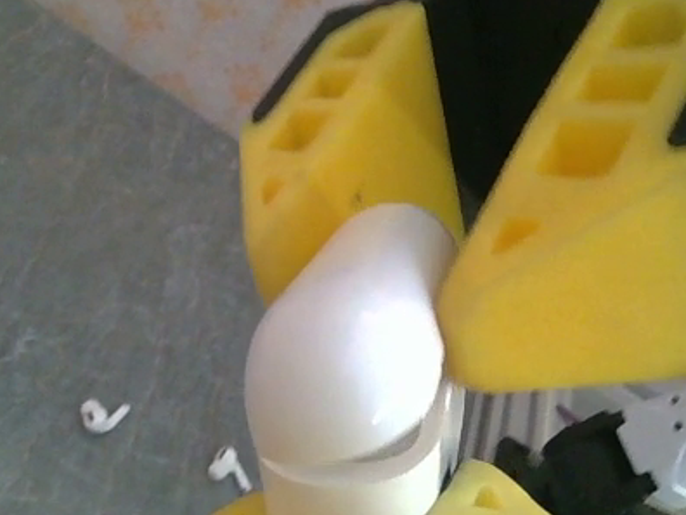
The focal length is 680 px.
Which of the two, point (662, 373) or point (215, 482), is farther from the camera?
point (215, 482)

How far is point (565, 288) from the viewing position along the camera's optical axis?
0.081 m

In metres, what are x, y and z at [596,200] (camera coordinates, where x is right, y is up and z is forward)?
(0.030, 0.007, 0.080)

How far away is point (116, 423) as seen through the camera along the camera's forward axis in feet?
1.459

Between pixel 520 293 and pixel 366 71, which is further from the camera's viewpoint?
pixel 366 71

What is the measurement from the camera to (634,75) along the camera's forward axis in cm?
9.2

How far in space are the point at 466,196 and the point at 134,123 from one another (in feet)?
1.902

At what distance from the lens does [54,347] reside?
463 mm

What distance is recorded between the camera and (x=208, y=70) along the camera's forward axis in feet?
2.504

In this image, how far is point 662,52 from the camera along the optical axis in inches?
3.58

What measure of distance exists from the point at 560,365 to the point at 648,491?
0.408m

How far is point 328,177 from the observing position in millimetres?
112

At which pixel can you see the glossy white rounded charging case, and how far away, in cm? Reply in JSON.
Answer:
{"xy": [350, 356], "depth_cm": 6.9}

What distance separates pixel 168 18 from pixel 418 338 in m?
0.749

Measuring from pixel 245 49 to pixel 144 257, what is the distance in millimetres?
292

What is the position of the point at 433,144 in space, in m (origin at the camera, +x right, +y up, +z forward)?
(0.018, 0.023, 0.138)

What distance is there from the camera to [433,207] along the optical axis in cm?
14.0

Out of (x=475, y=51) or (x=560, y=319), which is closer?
(x=560, y=319)
